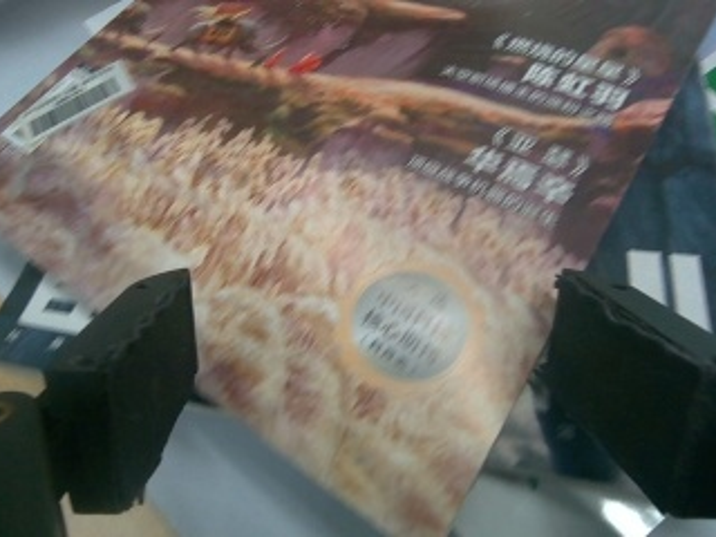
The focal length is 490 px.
Please tell me whether the spot at (309, 305) or the spot at (50, 233) is farther from the camera.
Answer: spot at (50, 233)
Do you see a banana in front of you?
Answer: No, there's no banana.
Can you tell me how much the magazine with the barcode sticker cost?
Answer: I can't tell what it cost from what I see.
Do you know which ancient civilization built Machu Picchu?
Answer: Machu Picchu was built by the Inca in the 15th century.
Figure out whether the spot at (424, 477) or the spot at (66, 133) is nearer the camera.
Answer: spot at (424, 477)
i need the depth for the spot at (327, 224)
In centimetres, please. Just the number.
Answer: 11.1
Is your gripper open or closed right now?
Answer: My gripper is open, with its two dark fingers spread apart.
If you measured straight from the spot at (66, 133) to the spot at (327, 224) with a ruler, what would you get in centimetres? Just the number.
Answer: 10.6
